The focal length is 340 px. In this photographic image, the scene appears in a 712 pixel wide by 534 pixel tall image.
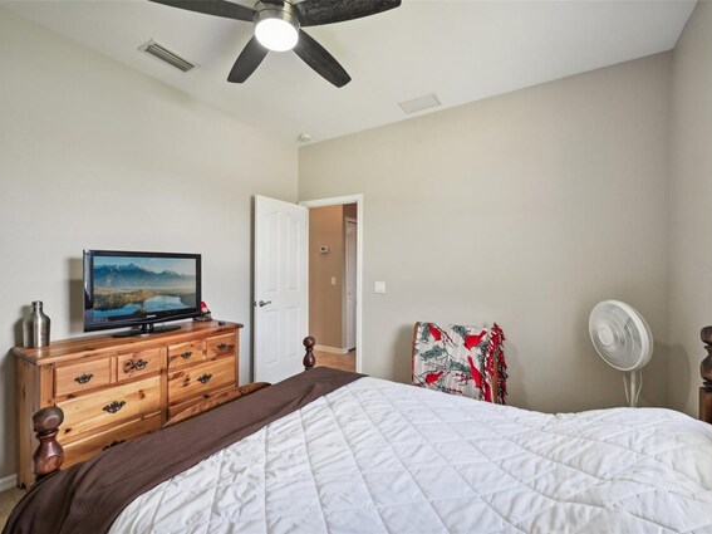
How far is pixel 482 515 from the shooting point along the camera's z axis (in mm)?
866

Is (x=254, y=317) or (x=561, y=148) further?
(x=254, y=317)

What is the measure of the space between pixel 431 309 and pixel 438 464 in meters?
2.17

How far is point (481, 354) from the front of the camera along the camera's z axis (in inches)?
108

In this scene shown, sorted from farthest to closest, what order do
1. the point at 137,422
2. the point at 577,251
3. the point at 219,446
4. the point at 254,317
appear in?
the point at 254,317, the point at 577,251, the point at 137,422, the point at 219,446

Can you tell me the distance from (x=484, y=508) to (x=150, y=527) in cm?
83

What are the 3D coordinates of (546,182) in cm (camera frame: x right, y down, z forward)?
(149, -66, 273)

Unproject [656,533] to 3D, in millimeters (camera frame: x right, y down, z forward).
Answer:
(626, 557, 735)

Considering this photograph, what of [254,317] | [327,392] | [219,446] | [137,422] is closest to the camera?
[219,446]

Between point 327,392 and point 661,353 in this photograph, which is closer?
point 327,392

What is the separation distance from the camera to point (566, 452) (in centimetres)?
111

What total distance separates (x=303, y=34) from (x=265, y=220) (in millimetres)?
1957

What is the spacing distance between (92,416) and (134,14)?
237 cm

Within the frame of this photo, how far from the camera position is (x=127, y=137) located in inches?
96.8

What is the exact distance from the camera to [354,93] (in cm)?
283

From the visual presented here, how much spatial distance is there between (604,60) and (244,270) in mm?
3397

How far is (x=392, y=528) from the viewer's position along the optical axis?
2.69ft

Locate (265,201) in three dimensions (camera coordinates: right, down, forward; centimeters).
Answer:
(-93, -67, 342)

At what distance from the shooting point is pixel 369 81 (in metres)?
2.65

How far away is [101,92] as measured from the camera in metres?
2.31

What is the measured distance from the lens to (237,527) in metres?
0.80

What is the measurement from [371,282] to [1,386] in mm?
2829

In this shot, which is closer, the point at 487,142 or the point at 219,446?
the point at 219,446
